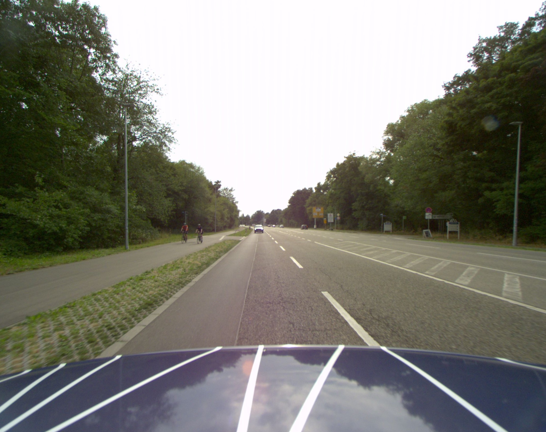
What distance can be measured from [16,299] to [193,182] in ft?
123

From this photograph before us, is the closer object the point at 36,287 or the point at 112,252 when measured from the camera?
the point at 36,287

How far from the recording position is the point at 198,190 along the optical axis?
4105cm

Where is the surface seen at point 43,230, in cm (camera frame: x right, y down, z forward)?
(-1025, 65, 1008)

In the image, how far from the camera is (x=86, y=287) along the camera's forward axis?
615 centimetres

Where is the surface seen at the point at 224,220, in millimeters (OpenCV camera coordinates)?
(-11338, 1113, 54157)

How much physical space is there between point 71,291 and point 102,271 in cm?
274

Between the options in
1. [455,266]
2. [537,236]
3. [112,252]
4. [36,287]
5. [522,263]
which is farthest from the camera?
[537,236]

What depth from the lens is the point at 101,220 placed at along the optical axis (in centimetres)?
1294

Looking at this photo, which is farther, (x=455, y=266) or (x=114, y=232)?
(x=114, y=232)

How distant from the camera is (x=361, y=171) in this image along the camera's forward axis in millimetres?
48970

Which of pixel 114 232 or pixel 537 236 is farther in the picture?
pixel 537 236

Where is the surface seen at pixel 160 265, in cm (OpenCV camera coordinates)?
(-477, 210, 968)

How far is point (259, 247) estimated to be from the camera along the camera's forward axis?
670 inches

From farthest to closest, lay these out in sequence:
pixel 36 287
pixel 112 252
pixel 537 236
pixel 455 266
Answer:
pixel 537 236 → pixel 112 252 → pixel 455 266 → pixel 36 287

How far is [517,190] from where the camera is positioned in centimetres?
1913

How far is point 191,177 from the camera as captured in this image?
137ft

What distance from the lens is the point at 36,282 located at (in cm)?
665

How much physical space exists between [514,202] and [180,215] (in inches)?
1721

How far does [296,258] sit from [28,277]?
395 inches

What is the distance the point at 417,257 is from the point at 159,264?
11.8 metres

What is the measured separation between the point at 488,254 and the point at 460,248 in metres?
3.37

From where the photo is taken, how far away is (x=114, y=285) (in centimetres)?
646
